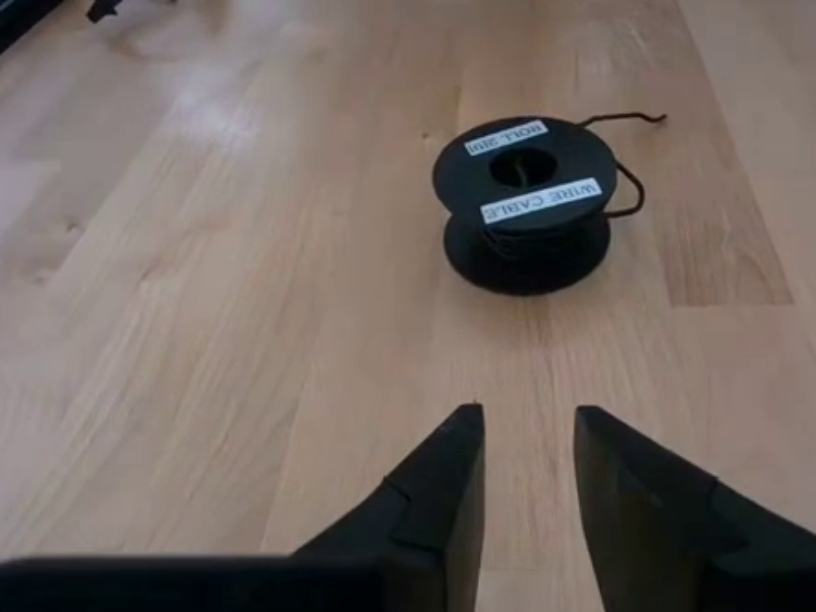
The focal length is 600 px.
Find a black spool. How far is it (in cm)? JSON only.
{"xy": [527, 171], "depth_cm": 22.4}
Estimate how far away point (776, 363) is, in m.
0.194
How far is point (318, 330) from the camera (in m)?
0.224
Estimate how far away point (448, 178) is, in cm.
22.1
